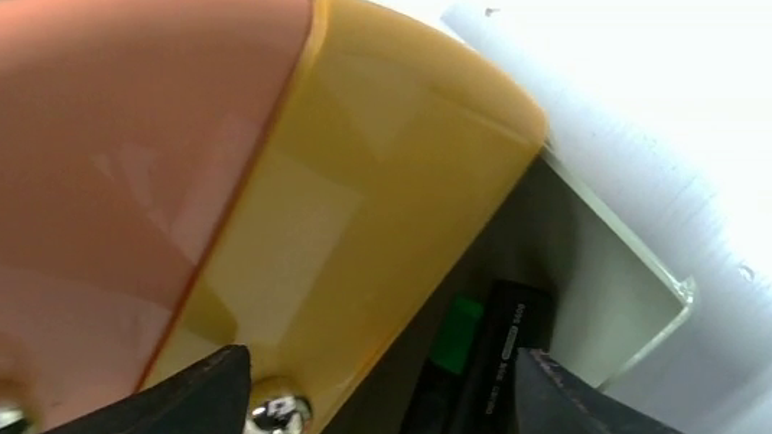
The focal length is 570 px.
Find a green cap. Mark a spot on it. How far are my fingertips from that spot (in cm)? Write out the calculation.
Where the fingertips would meet: pixel (379, 360), depth ≈ 14.9 cm
Green cap: pixel (450, 345), depth ≈ 23.8 cm
Ahead = object depth − fingertip depth = 23.8 − 14.9 = 8.9 cm
Right of the fingertips ≈ 2.7 cm
Down from the fingertips ≈ 0.4 cm
Distance = √(ahead² + right² + down²) = √(8.9² + 2.7² + 0.4²) = 9.3 cm
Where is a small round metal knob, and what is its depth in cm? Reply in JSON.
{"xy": [277, 410], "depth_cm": 16.5}
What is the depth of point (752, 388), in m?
0.203
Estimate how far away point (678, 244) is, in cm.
22.2
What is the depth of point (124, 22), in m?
0.084
